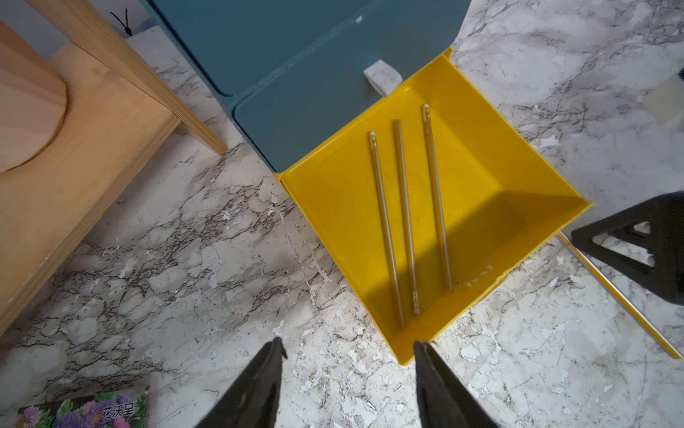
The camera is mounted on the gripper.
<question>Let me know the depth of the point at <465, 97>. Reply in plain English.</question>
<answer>The distance between the camera and the point at <465, 97> comes out to 226 mm.</answer>
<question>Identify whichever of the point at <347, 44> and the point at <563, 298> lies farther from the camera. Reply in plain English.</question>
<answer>Looking at the point at <347, 44> and the point at <563, 298>, the one further back is the point at <563, 298>.</answer>
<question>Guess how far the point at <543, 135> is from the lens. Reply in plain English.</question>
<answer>The camera is separated from the point at <543, 135> by 266 mm.</answer>
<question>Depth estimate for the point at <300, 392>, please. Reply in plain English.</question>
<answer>Measured from the camera, the point at <300, 392> is 219 mm away.</answer>
